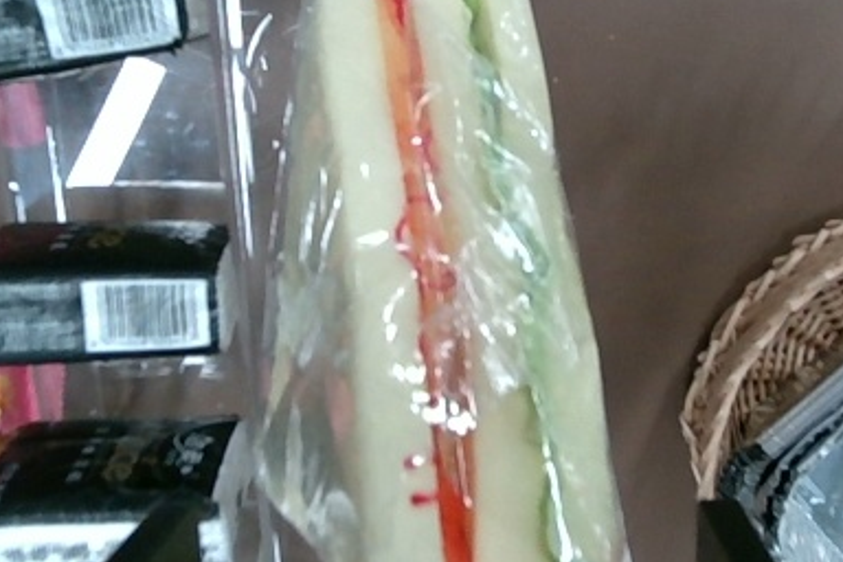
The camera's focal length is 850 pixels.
[request] Looking at the image, how far left or right of the fingertips is the sandwich?
[reply] 3 millimetres to the left
[request] Gripper-frame vertical error to the sandwich?
[reply] 36 millimetres up
